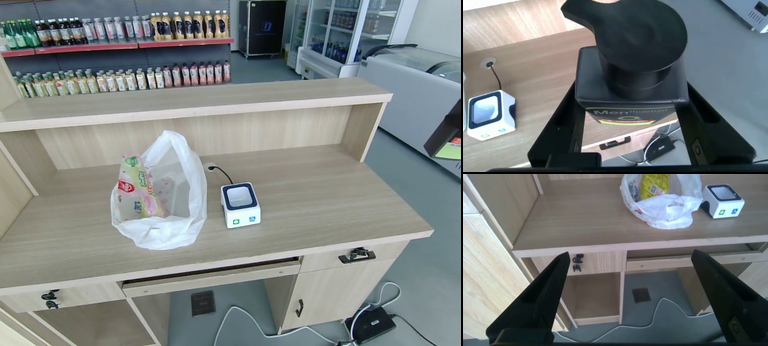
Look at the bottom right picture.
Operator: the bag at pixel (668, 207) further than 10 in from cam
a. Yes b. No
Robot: a
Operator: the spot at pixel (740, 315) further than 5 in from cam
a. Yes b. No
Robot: b
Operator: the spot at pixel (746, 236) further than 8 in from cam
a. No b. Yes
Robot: b
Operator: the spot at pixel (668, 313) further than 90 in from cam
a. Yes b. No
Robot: b
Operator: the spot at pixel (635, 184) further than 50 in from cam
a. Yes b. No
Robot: b
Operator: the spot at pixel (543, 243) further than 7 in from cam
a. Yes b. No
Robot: a
